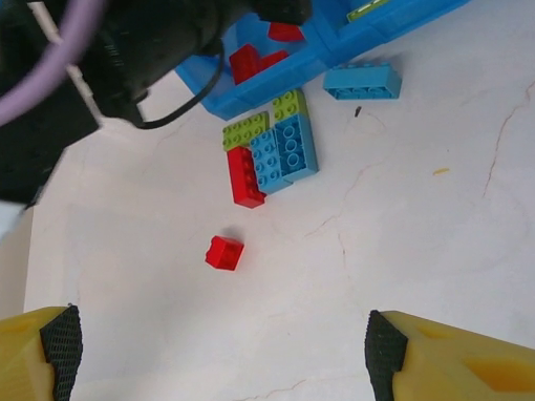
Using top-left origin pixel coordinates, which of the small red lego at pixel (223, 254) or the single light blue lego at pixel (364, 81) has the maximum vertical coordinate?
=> the small red lego
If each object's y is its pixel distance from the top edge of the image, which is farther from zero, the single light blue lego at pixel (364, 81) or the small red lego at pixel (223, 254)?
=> the small red lego
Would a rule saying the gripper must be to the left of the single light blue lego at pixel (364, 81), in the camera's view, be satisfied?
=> yes
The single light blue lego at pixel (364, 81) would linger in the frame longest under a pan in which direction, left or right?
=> right
